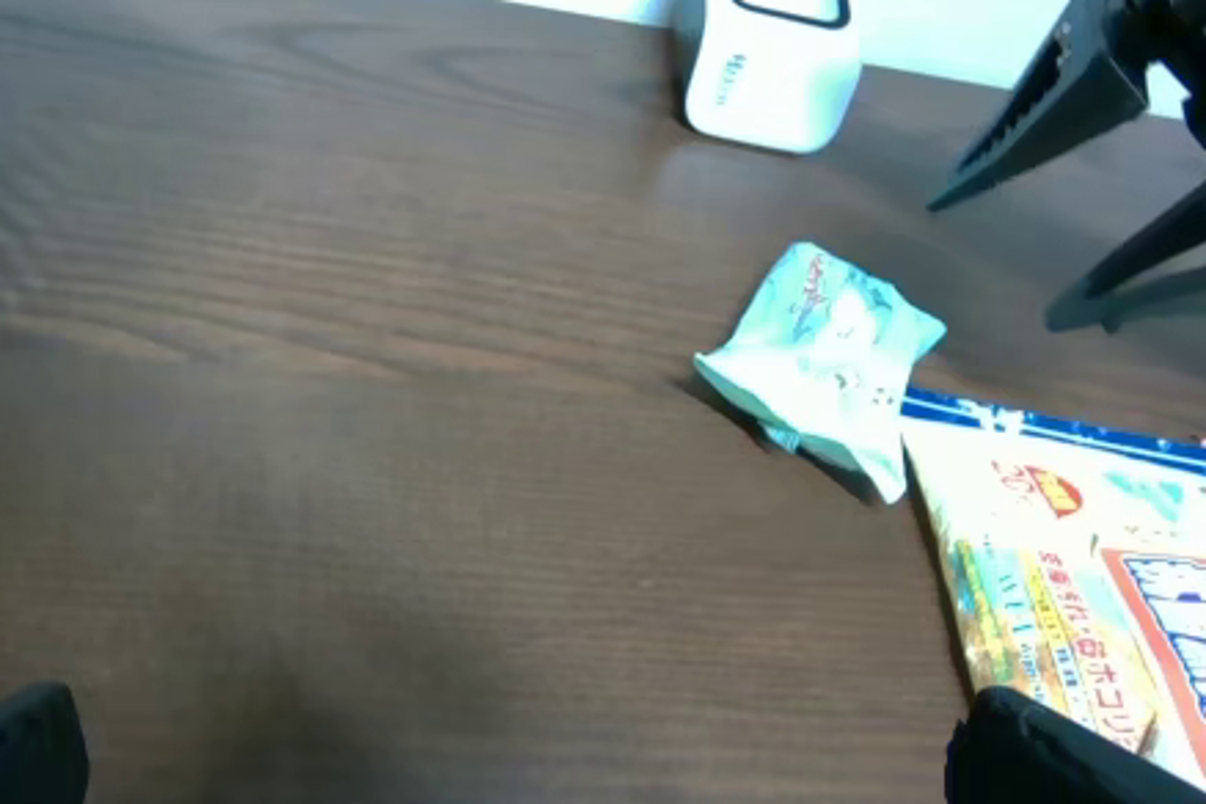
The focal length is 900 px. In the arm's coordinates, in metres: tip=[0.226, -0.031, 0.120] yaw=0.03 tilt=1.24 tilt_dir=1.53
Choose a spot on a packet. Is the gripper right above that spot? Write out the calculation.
Packet: pixel (1127, 615)
Spot straight below the gripper: below the image
Gap right in the image: about 0.211 m
Gap up in the image: about 0.104 m
Image right, in the arm's axes = (cos(yaw), sin(yaw)) = (cos(0.03), sin(0.03)) = (1.000, 0.030)
Image up, in the arm's axes = (-sin(yaw), cos(yaw)) = (-0.030, 1.000)
Move = gap right * image right + gap up * image up = 0.211 * (1.000, 0.030) + 0.104 * (-0.030, 1.000) = (0.208, 0.110) m
Goal = tip + move = (0.226, -0.031) + (0.208, 0.110) = (0.434, 0.079) m
Length of the move = sqrt(0.208^2 + 0.110^2) = 0.235 m
Lined up (within 0.02 m)? 0.235 >= 0.02, so no
